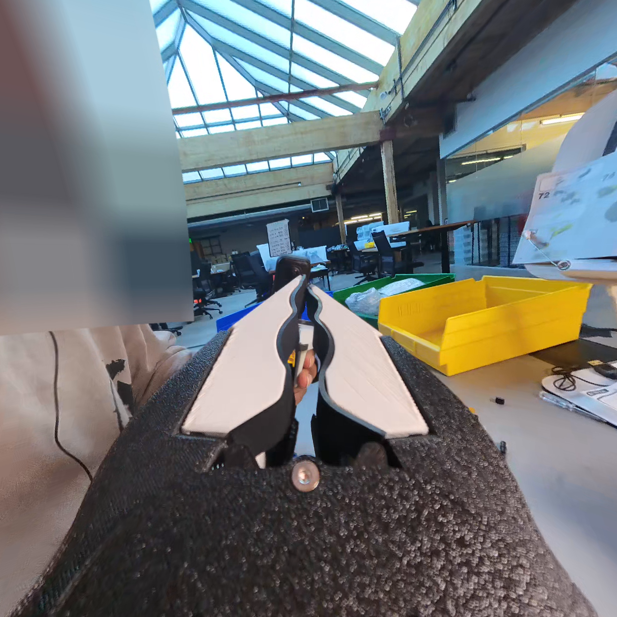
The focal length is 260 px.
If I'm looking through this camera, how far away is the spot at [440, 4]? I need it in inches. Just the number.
129.4

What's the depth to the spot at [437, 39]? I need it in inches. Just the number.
138.3

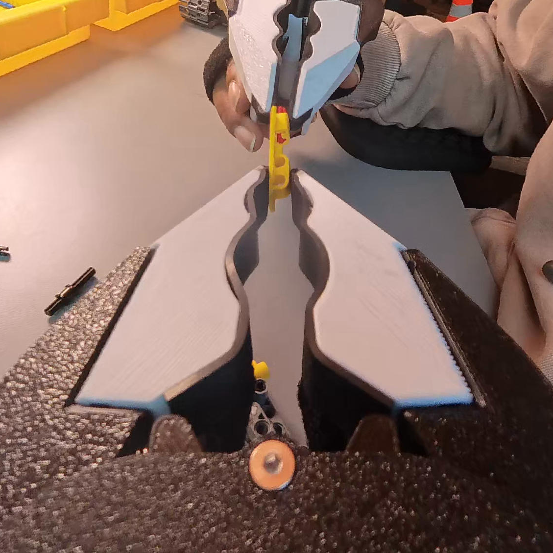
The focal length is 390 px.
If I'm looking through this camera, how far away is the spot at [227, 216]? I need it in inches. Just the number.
4.2

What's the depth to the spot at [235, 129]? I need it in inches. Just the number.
8.4

